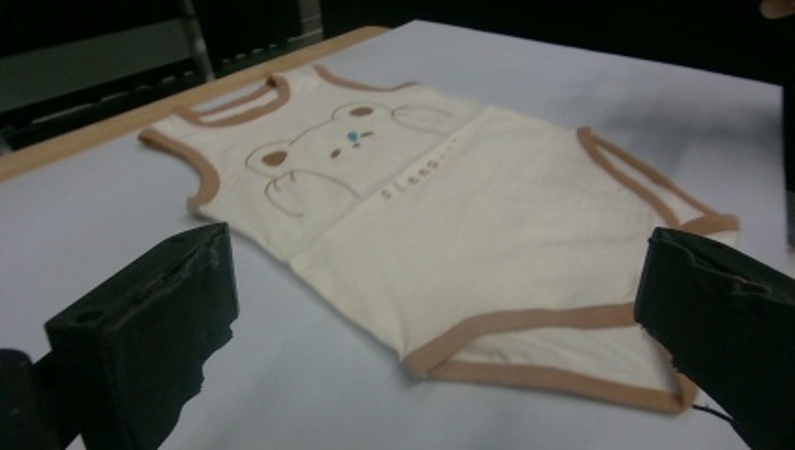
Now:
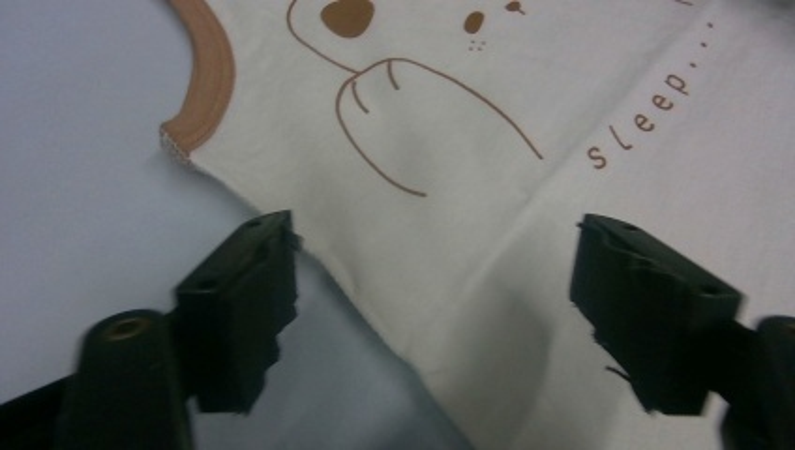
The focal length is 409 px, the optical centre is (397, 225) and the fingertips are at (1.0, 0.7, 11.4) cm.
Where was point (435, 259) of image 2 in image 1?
[304, 235]
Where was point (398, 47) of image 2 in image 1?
[297, 166]
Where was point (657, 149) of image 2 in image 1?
[416, 188]
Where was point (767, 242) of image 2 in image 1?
[463, 215]
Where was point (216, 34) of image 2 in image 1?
[211, 170]
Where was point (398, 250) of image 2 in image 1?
[288, 234]
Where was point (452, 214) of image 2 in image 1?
[314, 220]
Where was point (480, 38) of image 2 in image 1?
[337, 159]
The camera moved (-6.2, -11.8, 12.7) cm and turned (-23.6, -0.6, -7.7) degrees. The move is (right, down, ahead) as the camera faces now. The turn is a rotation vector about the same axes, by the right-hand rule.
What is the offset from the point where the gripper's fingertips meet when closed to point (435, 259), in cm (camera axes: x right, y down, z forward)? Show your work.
Match in image 1: (304, 235)
Lens distortion: small
Corrected for the turn = (304, 235) rotated by (23.6, 0.6, 7.7) degrees = (312, 45)
Disparity in y = 45 − 259 = -214 px
Pixels from centre = 45 − 225 = -180 px
Depth = (focal length × move down − pixels from centre × move ahead) / disparity = (409 × (-11.8) − (-180) × 12.7) / (-214) = (-4826.2 − (-2286)) / (-214) = -2540.2 / (-214) = 11.9 cm
Right of the camera = (x − centre x) × depth / focal length = (435 − 397) × 11.9 / 409 = 1.1 cm
Down from the camera = (y − centre y) × depth / focal length = (259 − 225) × 11.9 / 409 = 1.0 cm
Offset = (right, down, depth) − fingertips = (1.1, 1.0, 11.9) − (1.0, 0.7, 11.4) = (0.1, 0.3, 0.5) cm
Between the fingers? yes
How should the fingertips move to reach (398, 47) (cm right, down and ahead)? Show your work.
Match in image 1: (297, 166)
Lens distortion: small
Corrected for the turn = (297, 166) rotated by (23.6, 0.6, 7.7) degrees = (308, -44)
Disparity in y = -44 − 47 = -91 px
Pixels from centre = -44 − 225 = -269 px
Depth = (focal length × move down − pixels from centre × move ahead) / disparity = (409 × (-11.8) − (-269) × 12.7) / (-91) = (-4826.2 − (-3416.3)) / (-91) = -1409.9 / (-91) = 15.5 cm
Right of the camera = (x − centre x) × depth / focal length = (398 − 397) × 15.5 / 409 = 0.0 cm
Down from the camera = (y − centre y) × depth / focal length = (47 − 225) × 15.5 / 409 = -6.7 cm
Offset = (right, down, depth) − fingertips = (0.0, -6.7, 15.5) − (1.0, 0.7, 11.4) = (-1.0, -7.4, 4.1) cm
Between the fingers? no
